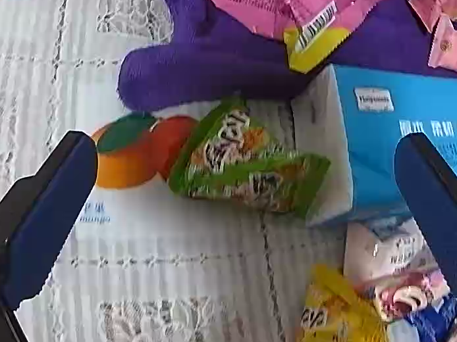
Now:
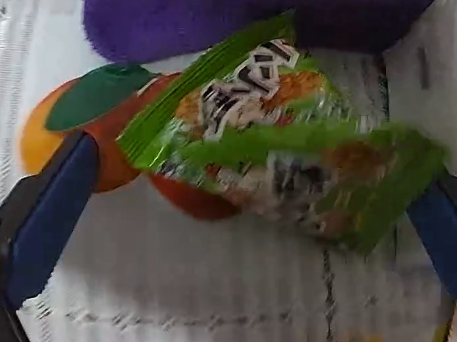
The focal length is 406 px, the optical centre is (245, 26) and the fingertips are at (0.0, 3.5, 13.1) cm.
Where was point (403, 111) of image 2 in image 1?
[302, 135]
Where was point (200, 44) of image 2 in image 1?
[184, 100]
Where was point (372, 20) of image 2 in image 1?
[283, 84]
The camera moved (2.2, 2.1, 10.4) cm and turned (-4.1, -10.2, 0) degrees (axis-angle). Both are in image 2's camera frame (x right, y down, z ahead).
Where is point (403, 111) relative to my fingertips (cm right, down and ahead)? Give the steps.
Same point in image 1: (302, 135)
Lens distortion: too large to triangulate
Depth ≈ 14.2 cm
Right of the camera ≈ 5.9 cm
Down from the camera ≈ 3.2 cm
Offset = (right, down, depth) - fingertips = (5.9, 3.2, 14.2) - (0.0, 3.5, 13.1) = (5.9, -0.3, 1.1) cm
Is that point where the fingertips would close? no
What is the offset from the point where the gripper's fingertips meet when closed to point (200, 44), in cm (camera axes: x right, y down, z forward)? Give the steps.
Same point in image 1: (184, 100)
Lens distortion: small
Without the rotation = (184, 100) rotated by (4.1, 10.2, 0) degrees = (257, 70)
Parallax in x = 257 - 200 = 57 px
Pixels from centre = 257 - 245 = 12 px
Depth = (focal length × move right - pixels from centre × move ahead) / parallax = (406 × 2.2 - 12 × 10.4) / 57 = (893.2 - 124.8) / 57 = 768.4 / 57 = 13.5 cm
Right of the camera = (x - centre x) × depth / focal length = (200 - 245) × 13.5 / 406 = -1.5 cm
Down from the camera = (y - centre y) × depth / focal length = (44 - 26) × 13.5 / 406 = 0.6 cm
Offset = (right, down, depth) - fingertips = (-1.5, 0.6, 13.5) - (0.0, 3.5, 13.1) = (-1.5, -2.9, 0.4) cm
Is that point where the fingertips would close? no
